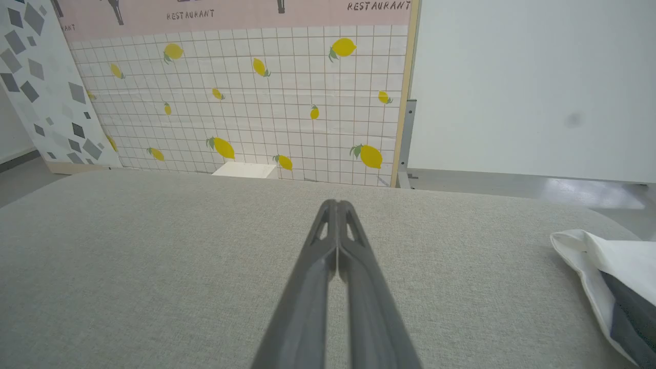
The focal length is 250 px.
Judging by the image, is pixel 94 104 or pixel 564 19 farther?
pixel 94 104

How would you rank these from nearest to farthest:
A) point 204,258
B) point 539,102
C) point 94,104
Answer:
point 204,258
point 539,102
point 94,104

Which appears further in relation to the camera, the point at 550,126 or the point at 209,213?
the point at 550,126

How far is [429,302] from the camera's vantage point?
0.240 meters

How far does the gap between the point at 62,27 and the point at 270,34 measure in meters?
0.811

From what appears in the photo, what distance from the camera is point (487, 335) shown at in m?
0.214

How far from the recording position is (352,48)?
2.401 ft

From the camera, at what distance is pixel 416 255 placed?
289mm

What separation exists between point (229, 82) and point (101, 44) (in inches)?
19.76

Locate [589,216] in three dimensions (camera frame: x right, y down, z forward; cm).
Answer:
(39.5, 4.9, 36.6)

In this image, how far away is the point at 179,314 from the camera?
22.7cm

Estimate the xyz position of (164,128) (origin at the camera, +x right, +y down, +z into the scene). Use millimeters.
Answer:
(-658, -222, 1004)

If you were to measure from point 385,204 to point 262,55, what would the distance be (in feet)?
2.192

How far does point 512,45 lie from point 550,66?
0.148m

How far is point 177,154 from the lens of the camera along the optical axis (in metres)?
1.057

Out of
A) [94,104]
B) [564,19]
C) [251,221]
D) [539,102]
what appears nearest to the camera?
[251,221]

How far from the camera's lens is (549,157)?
94.0 centimetres

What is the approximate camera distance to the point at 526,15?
0.748m

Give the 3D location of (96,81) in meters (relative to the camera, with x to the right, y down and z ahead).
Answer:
(-0.907, -0.402, 0.948)

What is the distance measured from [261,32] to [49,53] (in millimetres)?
896

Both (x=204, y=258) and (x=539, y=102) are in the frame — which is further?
(x=539, y=102)

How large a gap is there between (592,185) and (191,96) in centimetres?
157.6

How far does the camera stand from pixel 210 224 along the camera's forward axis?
1.108 ft
